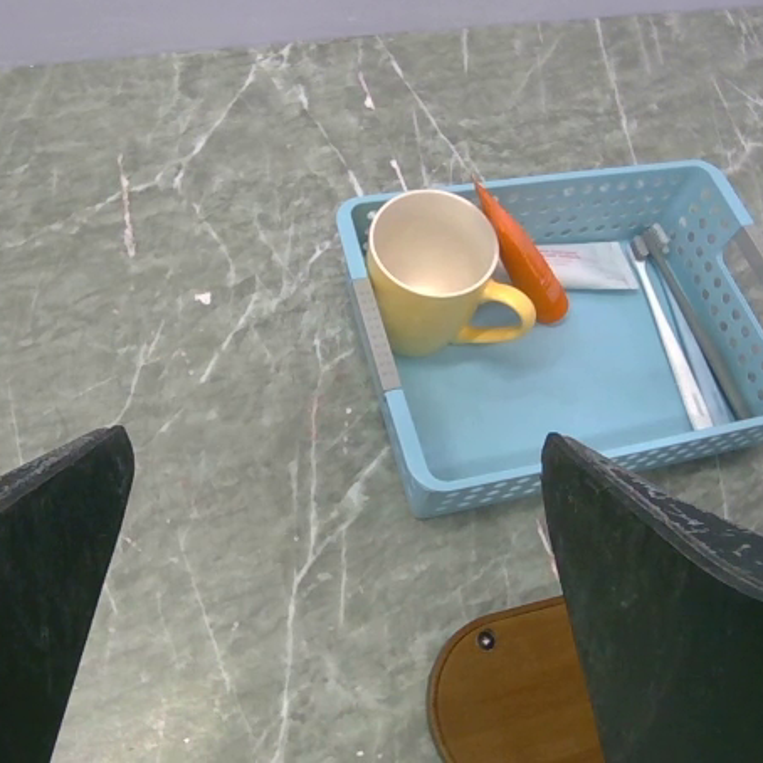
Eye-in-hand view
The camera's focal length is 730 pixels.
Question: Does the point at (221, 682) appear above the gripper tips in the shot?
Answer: No.

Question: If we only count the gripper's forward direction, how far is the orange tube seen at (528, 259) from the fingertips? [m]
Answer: The orange tube seen at (528, 259) is 0.265 meters ahead.

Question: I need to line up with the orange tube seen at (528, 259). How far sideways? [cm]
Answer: It's 10.9 centimeters right.

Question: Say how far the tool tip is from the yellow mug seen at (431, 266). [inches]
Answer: 12.9 inches.

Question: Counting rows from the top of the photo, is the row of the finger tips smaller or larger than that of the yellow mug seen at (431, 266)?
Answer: The row number is larger for the finger tips.

